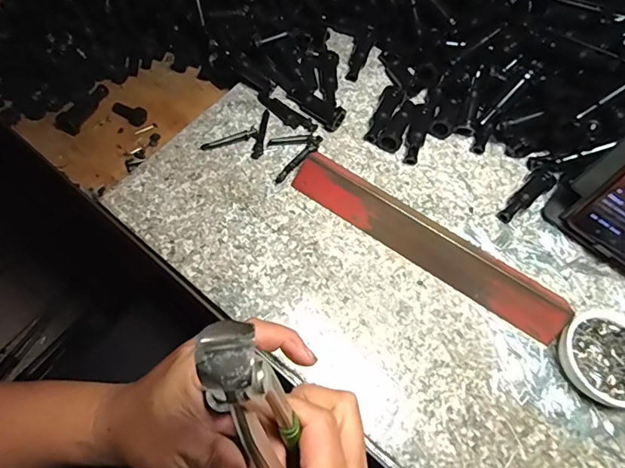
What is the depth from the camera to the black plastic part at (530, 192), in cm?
43.7
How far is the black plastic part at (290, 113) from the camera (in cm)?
47.7
